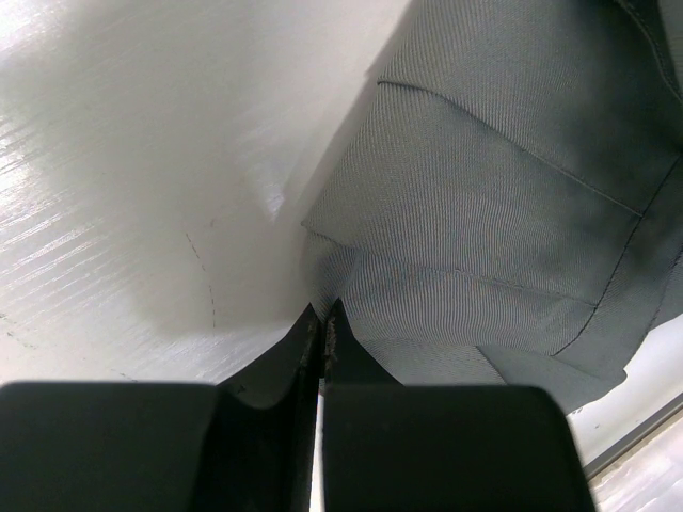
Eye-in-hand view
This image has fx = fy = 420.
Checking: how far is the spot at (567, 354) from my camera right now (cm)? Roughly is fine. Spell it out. twenty centimetres
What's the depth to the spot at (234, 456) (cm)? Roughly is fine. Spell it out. four centimetres
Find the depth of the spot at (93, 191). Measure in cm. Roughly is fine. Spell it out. eleven centimetres
